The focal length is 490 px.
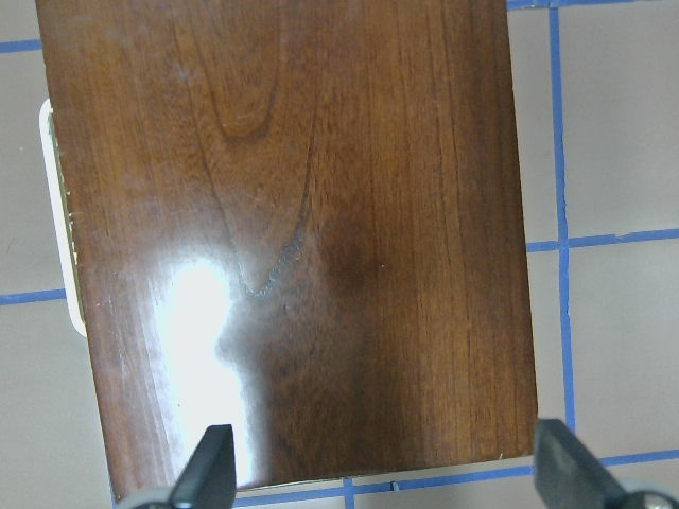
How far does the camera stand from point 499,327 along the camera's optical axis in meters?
0.29

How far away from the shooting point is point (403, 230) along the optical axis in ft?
0.95

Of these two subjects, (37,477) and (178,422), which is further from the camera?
(37,477)

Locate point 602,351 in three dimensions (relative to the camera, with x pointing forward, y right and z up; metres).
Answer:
(0.519, 0.274, -0.100)

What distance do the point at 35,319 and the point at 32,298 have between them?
0.02 metres

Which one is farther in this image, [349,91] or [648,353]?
[648,353]

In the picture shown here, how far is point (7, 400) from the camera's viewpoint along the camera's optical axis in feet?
1.65

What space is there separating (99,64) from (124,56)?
15 mm

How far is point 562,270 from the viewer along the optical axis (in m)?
0.51

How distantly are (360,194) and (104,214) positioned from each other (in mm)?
147

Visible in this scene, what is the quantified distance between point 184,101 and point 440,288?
0.18 m

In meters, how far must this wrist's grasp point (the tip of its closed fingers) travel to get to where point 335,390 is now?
0.14

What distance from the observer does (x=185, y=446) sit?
29.5cm

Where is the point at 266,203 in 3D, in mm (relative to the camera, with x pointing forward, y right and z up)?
(285, -44, 31)

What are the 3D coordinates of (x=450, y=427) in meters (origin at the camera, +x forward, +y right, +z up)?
(0.300, 0.066, -0.104)

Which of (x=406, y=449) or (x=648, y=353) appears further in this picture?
(x=648, y=353)

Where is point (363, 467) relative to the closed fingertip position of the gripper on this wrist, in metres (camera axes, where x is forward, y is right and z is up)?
(0.140, 0.000, -0.071)

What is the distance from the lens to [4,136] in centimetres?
48.1

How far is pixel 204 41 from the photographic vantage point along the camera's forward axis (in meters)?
0.28

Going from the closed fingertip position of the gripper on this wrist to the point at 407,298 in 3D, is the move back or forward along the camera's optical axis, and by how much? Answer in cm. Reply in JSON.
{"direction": "forward", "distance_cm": 13.2}

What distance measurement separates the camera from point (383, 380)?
296mm

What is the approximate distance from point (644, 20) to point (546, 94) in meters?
0.12

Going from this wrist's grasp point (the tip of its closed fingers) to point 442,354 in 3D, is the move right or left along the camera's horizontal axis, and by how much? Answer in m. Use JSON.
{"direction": "right", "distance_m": 0.048}

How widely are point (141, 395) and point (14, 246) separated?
0.993 feet

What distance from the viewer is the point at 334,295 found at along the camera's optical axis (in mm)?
291
